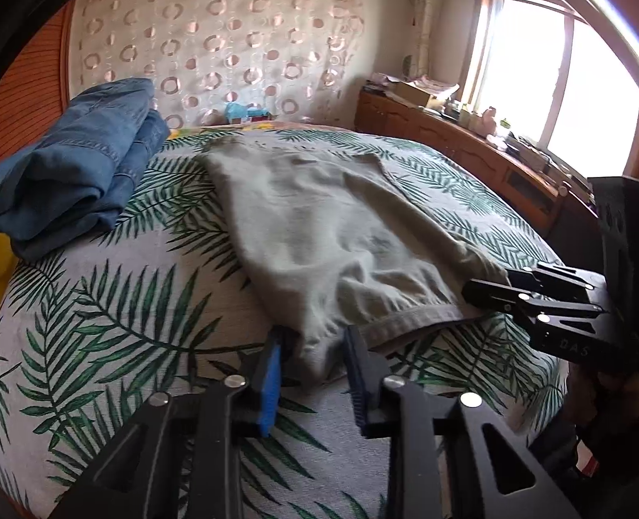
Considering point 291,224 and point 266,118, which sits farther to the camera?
point 266,118

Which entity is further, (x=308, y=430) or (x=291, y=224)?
(x=291, y=224)

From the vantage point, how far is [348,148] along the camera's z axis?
1.166 ft

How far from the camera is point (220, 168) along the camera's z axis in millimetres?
224

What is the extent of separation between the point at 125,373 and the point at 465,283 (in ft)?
0.694

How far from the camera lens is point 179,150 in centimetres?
28.7

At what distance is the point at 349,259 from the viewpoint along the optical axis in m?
0.153

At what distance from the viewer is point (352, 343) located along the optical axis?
0.100m

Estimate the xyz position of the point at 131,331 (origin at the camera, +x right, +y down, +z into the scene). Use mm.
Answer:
(-102, 38, 108)

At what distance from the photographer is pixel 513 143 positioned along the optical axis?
1114 mm

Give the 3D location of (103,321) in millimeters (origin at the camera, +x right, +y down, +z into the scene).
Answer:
(-126, 34, 107)

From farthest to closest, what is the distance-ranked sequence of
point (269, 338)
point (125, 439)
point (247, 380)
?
point (269, 338) > point (247, 380) > point (125, 439)

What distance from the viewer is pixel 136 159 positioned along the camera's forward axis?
0.196m

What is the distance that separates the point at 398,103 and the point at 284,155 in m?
1.720

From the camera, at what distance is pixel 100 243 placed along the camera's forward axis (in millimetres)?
149

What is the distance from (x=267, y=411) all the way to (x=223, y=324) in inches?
2.70

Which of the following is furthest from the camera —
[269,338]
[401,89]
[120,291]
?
[401,89]

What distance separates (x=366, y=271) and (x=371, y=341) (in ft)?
0.142

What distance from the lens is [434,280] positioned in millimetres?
158

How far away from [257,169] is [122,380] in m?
0.211

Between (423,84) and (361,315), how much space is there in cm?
204.3

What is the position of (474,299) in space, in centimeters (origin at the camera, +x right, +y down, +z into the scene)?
(10.4, 2.6, 14.9)

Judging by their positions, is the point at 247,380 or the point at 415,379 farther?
the point at 415,379
